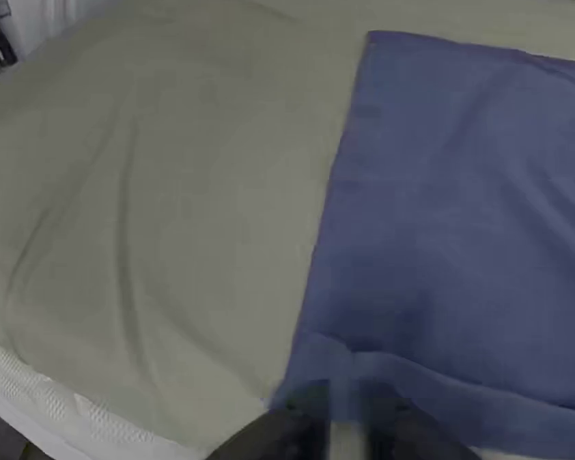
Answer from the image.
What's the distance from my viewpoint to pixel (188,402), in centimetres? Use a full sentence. Pixel (188,402) lies at roughly 20.2 cm from the camera.
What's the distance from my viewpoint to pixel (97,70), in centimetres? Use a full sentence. Pixel (97,70) lies at roughly 50.7 cm from the camera.
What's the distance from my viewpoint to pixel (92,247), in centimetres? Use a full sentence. Pixel (92,247) lies at roughly 28.3 cm from the camera.
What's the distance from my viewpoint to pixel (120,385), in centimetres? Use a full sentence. Pixel (120,385) lies at roughly 21.5 cm from the camera.
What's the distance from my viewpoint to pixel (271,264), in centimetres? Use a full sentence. Pixel (271,264) lies at roughly 25.1 cm from the camera.
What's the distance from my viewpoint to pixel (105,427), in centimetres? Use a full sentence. Pixel (105,427) lies at roughly 21.7 cm from the camera.
